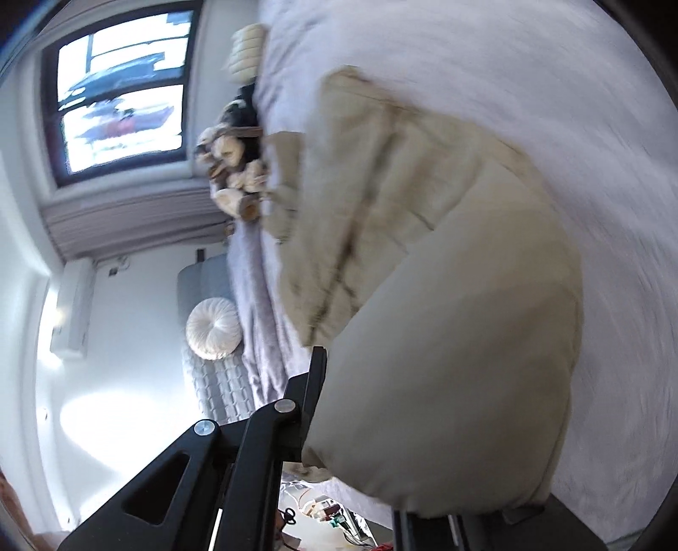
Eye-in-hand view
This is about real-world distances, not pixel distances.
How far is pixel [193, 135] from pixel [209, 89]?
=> About 0.37 m.
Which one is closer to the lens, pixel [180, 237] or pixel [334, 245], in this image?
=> Pixel [334, 245].
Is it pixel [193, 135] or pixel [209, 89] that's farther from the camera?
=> Pixel [193, 135].
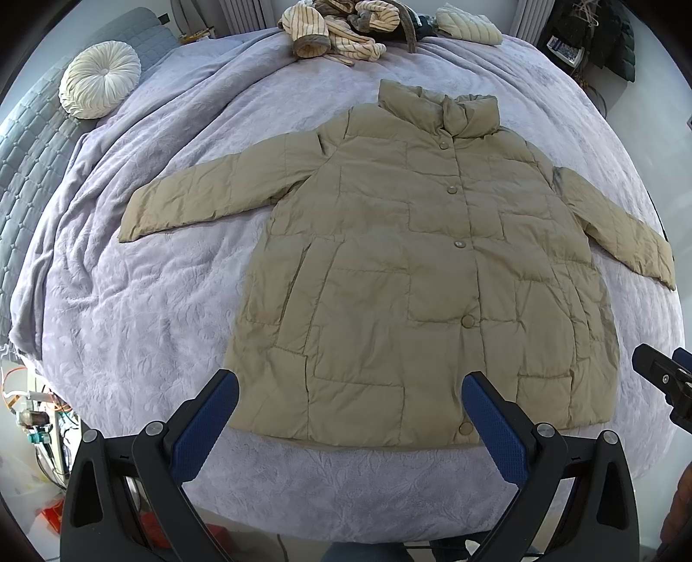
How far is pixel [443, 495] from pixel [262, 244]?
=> About 0.38 m.
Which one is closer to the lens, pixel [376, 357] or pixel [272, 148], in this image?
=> Pixel [376, 357].
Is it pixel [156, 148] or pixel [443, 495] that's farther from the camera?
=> Pixel [156, 148].
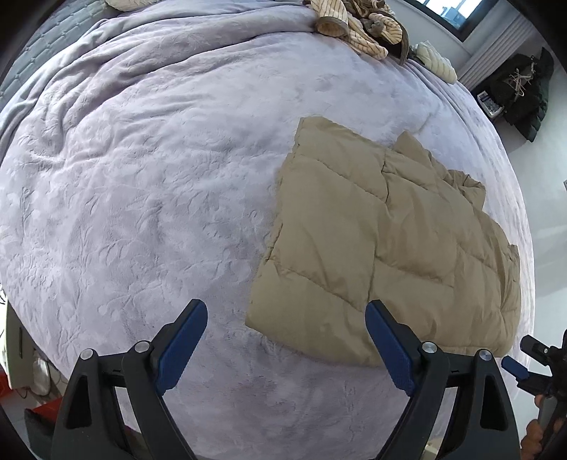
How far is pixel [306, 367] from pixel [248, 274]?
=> About 0.11 m.
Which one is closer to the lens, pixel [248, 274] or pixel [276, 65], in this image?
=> Pixel [248, 274].
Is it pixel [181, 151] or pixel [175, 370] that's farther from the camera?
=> Pixel [181, 151].
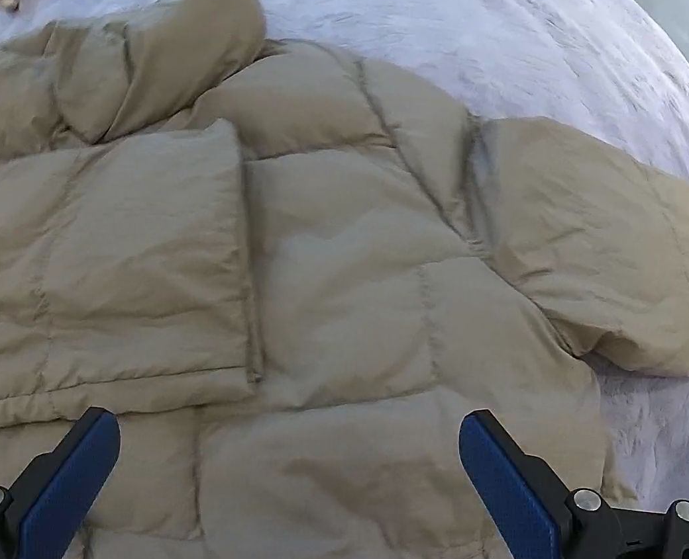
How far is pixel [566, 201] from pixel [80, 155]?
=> About 0.26 m.
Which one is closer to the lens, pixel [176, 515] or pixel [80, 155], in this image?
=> Pixel [176, 515].
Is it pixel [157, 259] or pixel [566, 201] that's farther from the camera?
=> Pixel [566, 201].
